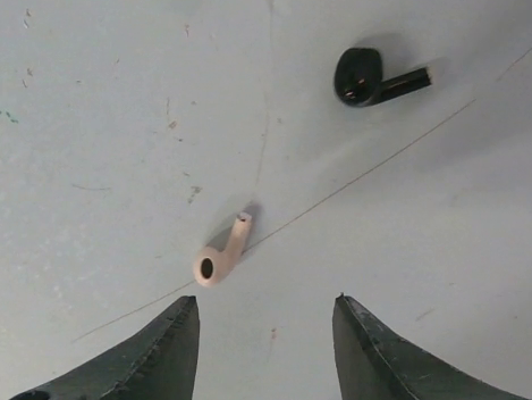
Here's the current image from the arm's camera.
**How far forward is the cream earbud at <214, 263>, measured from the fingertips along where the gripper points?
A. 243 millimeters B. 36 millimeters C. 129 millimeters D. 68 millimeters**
B

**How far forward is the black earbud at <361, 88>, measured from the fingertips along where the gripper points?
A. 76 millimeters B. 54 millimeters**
B

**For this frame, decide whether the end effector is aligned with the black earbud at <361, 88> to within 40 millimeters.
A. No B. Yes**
A

